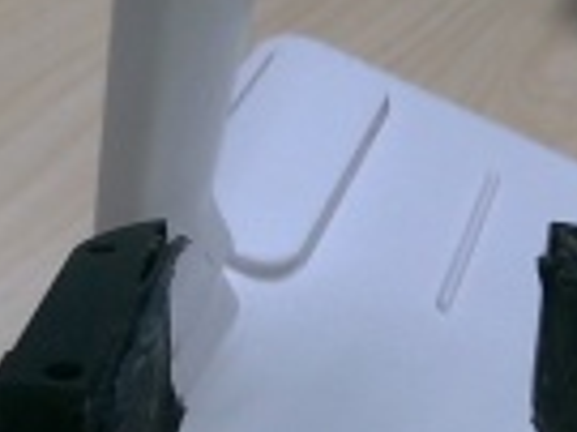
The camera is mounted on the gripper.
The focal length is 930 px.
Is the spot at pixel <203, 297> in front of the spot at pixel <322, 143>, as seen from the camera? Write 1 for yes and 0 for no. 1
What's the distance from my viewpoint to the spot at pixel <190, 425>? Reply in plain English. The z-distance from the camera to the spot at pixel <190, 425> is 20.7 cm.
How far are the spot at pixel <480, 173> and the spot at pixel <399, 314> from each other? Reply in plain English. A string stretched from the spot at pixel <480, 173> to the spot at pixel <399, 314> would measure 6.2 cm.
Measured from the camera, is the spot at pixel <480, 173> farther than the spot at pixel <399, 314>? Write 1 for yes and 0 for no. 1
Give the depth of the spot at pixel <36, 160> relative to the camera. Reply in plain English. Measured from the camera, the spot at pixel <36, 160> is 27.1 cm away.
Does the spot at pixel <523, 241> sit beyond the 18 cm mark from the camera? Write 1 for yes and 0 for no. 1
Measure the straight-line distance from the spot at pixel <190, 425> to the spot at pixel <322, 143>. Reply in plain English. The 3D distance between the spot at pixel <190, 425> and the spot at pixel <322, 143> comes to 9.5 cm.
